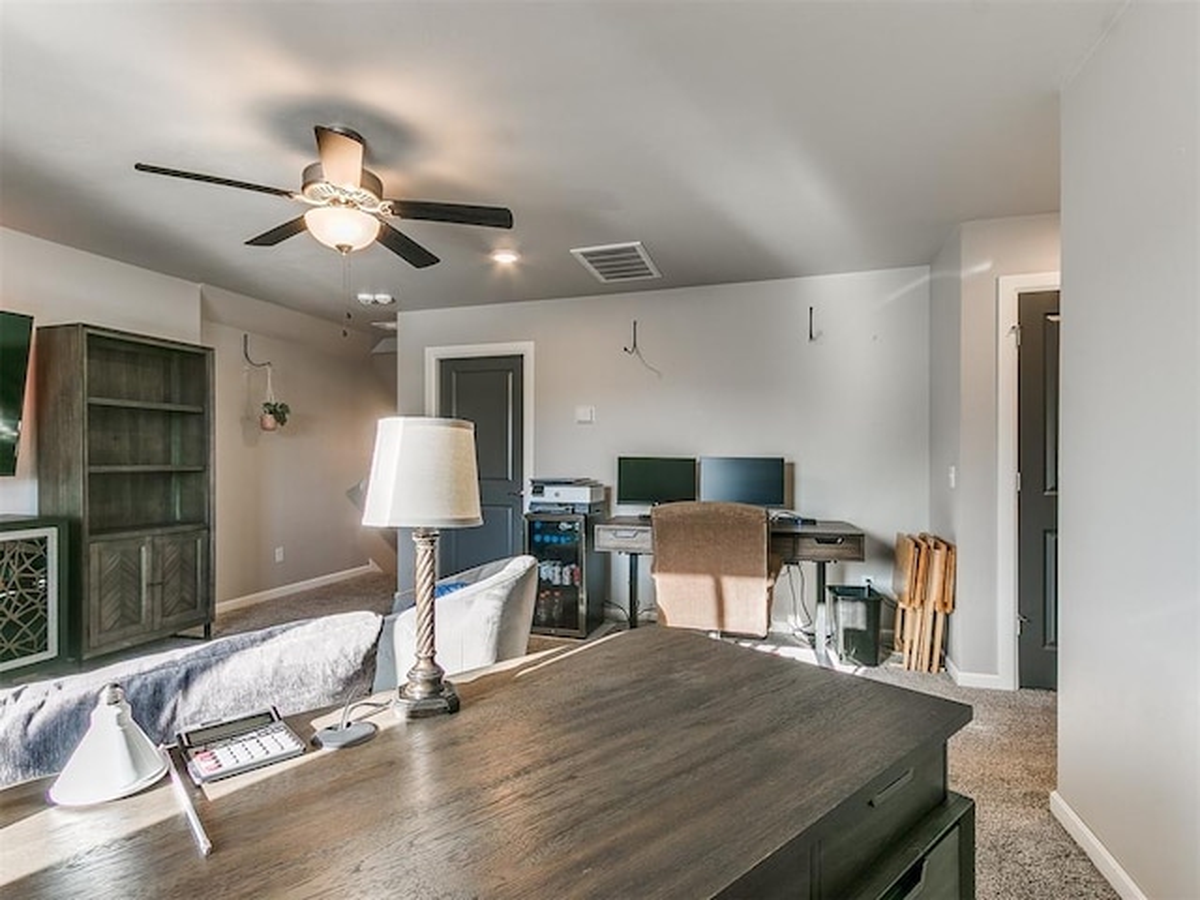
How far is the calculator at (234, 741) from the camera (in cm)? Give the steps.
Opposite edges: (186, 770), (299, 736)
Physical size ≈ 18.2 cm
Apparent size = √((299 - 186)² + (770 - 736)²) = 118 px
Focal length ≈ 660 px
Distance = focal length · physical size / apparent size = 660 · 18.2 / 118 = 101.8 cm
